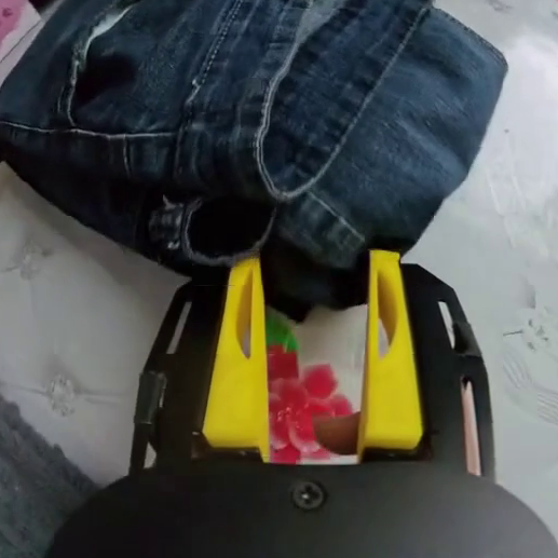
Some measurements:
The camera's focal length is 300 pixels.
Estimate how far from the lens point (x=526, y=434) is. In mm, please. approx. 199 mm
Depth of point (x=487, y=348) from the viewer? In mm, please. approx. 213 mm
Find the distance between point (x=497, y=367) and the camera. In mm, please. approx. 215 mm
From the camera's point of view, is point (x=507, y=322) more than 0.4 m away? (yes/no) no
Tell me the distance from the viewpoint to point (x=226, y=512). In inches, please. approx. 1.8 in
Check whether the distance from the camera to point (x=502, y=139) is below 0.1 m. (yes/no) no
